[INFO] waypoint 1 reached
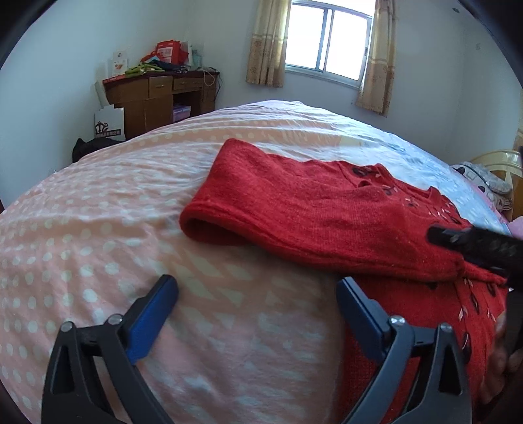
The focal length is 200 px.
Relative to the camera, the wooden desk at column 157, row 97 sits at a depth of 48 in.
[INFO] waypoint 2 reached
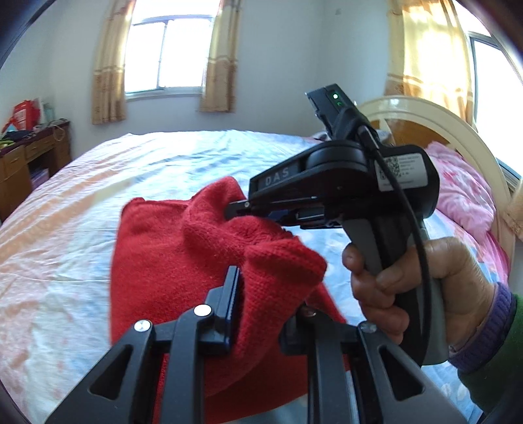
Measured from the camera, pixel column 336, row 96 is 6 in away.
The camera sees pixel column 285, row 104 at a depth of 80 in.
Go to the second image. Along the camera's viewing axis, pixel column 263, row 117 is 81 in out.
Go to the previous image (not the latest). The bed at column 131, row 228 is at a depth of 5 in.
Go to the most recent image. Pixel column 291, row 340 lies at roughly 3 in from the camera.
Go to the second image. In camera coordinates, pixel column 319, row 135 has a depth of 58 in.
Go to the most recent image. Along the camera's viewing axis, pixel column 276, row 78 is 72 in out.
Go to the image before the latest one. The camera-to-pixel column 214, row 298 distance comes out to 4 in.
